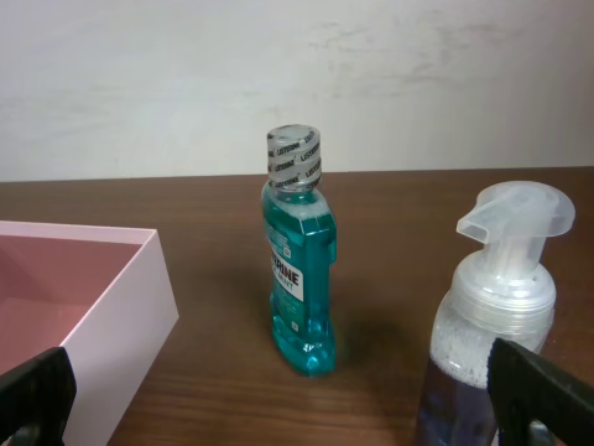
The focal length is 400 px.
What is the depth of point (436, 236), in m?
0.44
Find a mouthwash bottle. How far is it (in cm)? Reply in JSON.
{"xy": [297, 214], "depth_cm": 23.8}
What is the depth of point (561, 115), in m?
0.54
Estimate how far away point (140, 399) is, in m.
0.29
